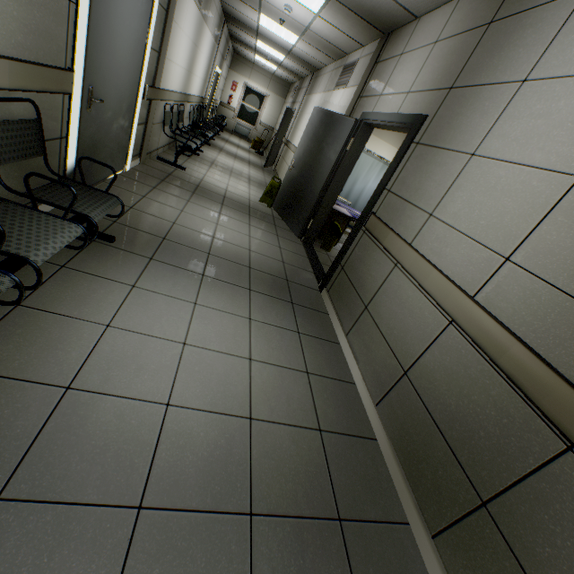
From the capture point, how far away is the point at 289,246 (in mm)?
4707

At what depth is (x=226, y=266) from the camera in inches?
128

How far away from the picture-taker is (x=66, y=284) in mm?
2043

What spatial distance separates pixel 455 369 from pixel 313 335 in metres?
1.35

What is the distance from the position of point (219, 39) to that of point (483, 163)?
32.6 ft

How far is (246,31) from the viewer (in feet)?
28.2

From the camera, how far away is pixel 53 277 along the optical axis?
2045 mm

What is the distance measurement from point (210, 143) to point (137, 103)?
21.2ft

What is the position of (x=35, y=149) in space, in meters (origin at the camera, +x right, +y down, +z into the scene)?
(-1.85, -1.01, 2.11)

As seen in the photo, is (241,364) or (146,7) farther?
(146,7)

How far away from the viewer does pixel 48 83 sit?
2.08 m

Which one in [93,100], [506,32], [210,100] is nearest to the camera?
[506,32]

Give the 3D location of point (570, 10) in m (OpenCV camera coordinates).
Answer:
(1.73, -1.68, 1.75)

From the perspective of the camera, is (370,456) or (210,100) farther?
(210,100)

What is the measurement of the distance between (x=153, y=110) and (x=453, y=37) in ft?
13.9

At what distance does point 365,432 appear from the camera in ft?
6.89

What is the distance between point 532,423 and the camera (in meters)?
1.30

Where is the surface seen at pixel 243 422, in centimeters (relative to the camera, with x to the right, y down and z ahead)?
(-27, 83, 175)

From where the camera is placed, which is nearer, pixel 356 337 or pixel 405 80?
pixel 356 337

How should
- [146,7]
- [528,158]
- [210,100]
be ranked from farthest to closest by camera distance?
[210,100] > [146,7] > [528,158]

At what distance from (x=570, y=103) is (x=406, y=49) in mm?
2880

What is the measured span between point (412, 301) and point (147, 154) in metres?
5.20

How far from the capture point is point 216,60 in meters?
9.40
